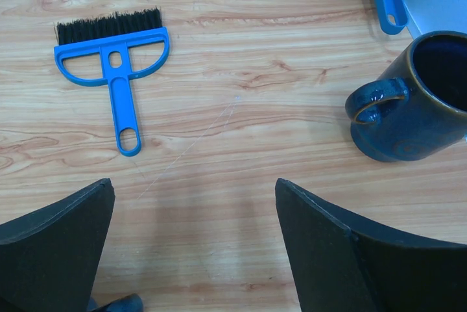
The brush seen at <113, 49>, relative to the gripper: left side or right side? left
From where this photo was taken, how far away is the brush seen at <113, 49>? approx. 26.2 cm
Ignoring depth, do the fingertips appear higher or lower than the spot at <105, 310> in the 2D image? higher
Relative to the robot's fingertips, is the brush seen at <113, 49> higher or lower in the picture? higher
